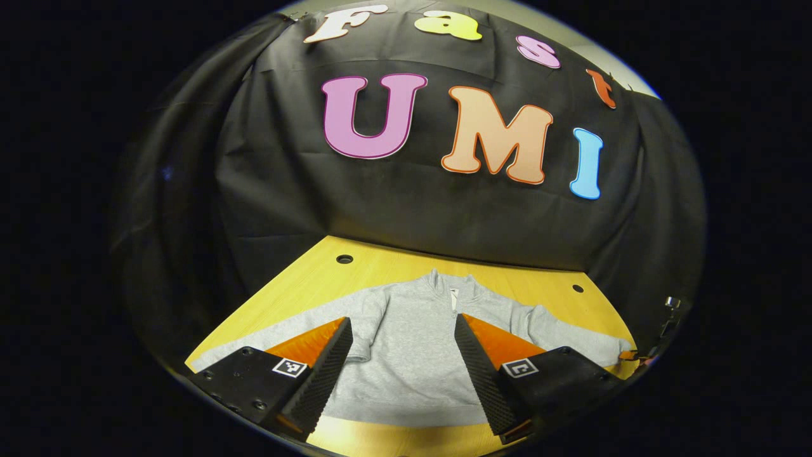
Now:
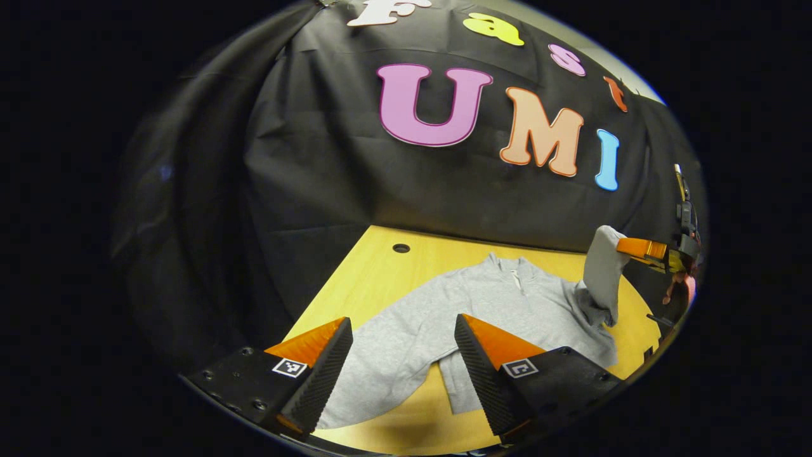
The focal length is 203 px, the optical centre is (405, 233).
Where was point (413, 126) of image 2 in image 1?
[352, 139]
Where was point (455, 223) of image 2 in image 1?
[401, 236]
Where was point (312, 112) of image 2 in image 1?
[269, 130]
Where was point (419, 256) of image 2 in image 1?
[358, 267]
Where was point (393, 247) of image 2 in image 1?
[337, 258]
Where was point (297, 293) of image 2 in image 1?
hidden
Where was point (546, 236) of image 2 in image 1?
[508, 250]
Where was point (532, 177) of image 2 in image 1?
[487, 186]
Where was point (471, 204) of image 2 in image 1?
[416, 216]
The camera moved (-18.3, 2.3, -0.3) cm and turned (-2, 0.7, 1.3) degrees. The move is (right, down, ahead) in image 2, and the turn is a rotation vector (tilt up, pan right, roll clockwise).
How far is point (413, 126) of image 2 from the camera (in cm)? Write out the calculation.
Match in image 1: (352, 139)
Lens distortion: too large to triangulate
Depth ~ 50.2 cm
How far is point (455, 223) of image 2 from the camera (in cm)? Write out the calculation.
Match in image 1: (401, 236)
Lens distortion: small
With the camera's turn undone = (401, 236) rotated by (2, -0.7, -1.3) degrees = (399, 229)
Shift in x = 399 - 455 = -56 px
Pixels from centre = 399 - 405 = -6 px
Depth = (focal length * move right - pixels from centre * move ahead) / shift = (203 * (-18.3) - (-6) * (-0.3)) / (-56) = (-3714.9 - 1.8) / (-56) = -3716.7 / (-56) = 66.4 cm
